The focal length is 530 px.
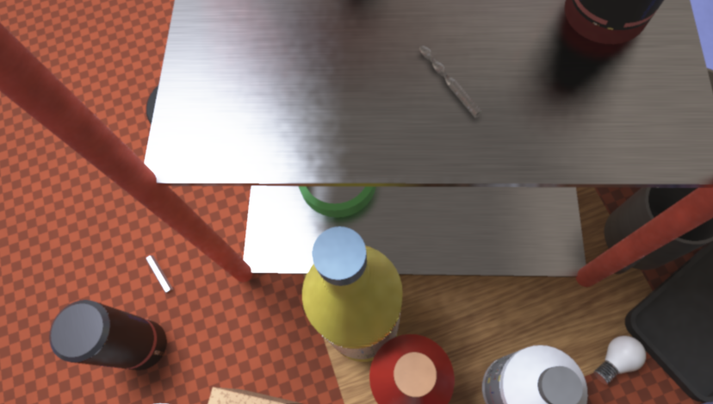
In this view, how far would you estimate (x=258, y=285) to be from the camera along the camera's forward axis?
59.5 cm

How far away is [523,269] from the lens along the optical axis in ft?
1.892

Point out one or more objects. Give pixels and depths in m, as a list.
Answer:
- can [106, 337]: 0.453 m
- bulb [621, 358]: 0.516 m
- bottle [412, 374]: 0.373 m

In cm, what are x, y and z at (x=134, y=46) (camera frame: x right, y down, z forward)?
(-30.4, -21.4, 72.2)

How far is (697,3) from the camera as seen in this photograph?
159.4cm

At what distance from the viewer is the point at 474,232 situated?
595 millimetres

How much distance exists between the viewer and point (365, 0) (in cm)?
39.3

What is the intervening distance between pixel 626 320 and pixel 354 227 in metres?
0.307

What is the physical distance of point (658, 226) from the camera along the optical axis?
0.400 m

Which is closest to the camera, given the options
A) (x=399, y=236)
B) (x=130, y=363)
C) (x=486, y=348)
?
(x=130, y=363)

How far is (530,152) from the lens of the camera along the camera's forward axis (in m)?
0.342

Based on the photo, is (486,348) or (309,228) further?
(309,228)

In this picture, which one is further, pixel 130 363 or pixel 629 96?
pixel 130 363

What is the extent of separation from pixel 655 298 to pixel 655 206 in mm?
102

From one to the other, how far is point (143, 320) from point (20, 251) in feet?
0.692

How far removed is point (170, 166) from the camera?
35.3 centimetres

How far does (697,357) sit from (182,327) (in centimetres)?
54.3

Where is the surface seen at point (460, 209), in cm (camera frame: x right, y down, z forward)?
(11.9, 0.9, 60.5)
